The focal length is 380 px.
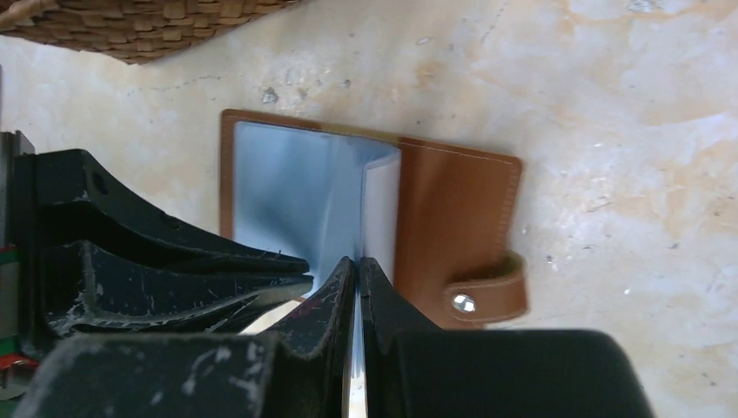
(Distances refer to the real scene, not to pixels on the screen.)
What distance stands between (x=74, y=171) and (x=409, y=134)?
0.133 m

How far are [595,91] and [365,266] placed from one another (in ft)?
0.401

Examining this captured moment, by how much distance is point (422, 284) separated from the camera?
0.196 m

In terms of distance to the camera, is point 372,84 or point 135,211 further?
point 372,84

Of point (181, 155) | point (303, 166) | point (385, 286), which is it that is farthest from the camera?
point (181, 155)

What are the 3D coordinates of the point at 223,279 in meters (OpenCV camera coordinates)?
(-0.060, 0.028, 0.154)

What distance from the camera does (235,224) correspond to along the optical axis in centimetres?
22.4

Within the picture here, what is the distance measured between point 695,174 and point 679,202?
0.013m

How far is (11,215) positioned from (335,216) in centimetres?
12.4

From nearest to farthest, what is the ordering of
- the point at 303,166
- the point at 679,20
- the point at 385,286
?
1. the point at 385,286
2. the point at 679,20
3. the point at 303,166

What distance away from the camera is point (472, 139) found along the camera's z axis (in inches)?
6.94

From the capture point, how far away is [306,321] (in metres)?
0.084

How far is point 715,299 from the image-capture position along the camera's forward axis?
16.2 centimetres

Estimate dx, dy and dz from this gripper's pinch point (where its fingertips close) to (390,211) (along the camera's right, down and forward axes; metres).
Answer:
(0.014, -0.021, 0.035)

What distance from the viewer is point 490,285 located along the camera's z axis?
18.0 cm

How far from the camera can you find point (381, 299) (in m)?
0.099

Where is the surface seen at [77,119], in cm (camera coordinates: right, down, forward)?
(-19.2, -6.0, 24.4)

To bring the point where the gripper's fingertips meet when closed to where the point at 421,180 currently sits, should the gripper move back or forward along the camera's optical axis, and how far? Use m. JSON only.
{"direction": "forward", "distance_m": 0.037}

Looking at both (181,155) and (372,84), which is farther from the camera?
(181,155)

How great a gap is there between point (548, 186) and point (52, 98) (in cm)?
30.8

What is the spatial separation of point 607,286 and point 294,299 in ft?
0.505

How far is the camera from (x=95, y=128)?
0.241 meters

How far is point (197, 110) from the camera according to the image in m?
0.216

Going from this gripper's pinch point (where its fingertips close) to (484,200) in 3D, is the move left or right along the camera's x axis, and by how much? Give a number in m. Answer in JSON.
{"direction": "right", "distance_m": 0.059}

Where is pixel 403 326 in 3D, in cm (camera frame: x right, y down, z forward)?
(0.7, 2.5, 8.1)

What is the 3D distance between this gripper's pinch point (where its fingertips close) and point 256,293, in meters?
0.052

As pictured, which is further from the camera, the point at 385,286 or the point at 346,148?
the point at 346,148
